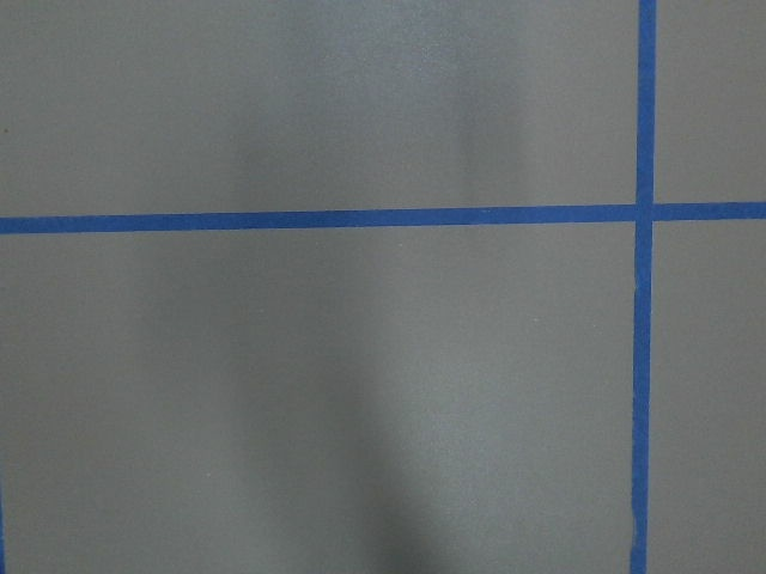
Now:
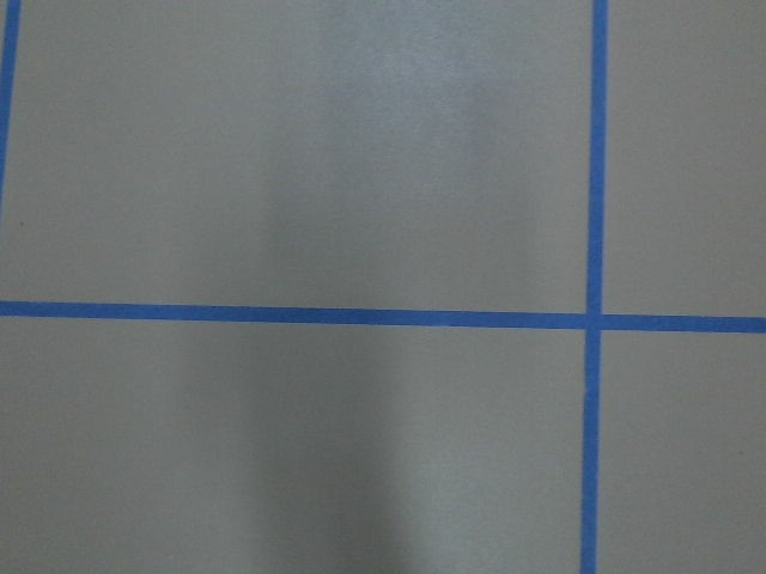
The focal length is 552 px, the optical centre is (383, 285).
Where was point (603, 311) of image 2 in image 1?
[656, 201]
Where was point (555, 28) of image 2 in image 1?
out of view
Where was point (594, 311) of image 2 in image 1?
[645, 201]
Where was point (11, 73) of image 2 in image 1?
out of view
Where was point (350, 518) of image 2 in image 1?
[391, 429]
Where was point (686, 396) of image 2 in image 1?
[743, 287]
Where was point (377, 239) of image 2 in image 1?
[406, 133]
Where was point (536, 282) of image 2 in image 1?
[582, 172]
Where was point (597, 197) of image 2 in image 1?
[649, 74]
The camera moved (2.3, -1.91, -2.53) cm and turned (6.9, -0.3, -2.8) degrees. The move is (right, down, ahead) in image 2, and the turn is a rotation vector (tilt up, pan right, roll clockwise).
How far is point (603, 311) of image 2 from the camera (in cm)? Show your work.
In image 1: (656, 201)
Lens distortion: small
Corrected for the turn = (656, 201) rotated by (-6.9, 0.3, 2.8) degrees = (659, 281)
Shift in x = 659 - 603 = 56 px
Pixels from centre = 659 - 383 = 276 px
Depth = (focal length × move right - pixels from centre × move ahead) / shift = (552 × 2.3 - 276 × (-2.53)) / 56 = (1269.6 - (-698.28)) / 56 = 1967.88 / 56 = 35.1 cm
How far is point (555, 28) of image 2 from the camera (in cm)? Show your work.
In image 1: out of view, so can't triangulate
Depth ≈ 36.2 cm
